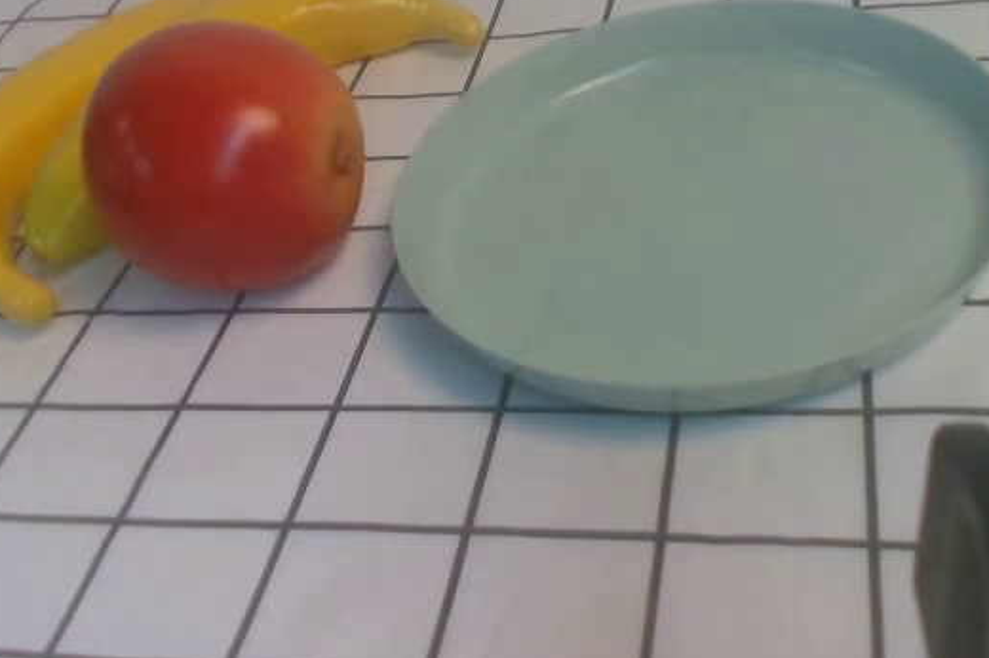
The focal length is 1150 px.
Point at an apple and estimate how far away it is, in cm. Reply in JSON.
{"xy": [223, 141], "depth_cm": 32.0}
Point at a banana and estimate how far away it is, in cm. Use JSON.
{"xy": [354, 12], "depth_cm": 44.9}
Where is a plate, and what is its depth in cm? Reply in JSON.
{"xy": [717, 206], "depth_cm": 36.4}
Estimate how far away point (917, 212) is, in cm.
34.3
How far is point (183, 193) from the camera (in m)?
0.318
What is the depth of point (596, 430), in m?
0.307
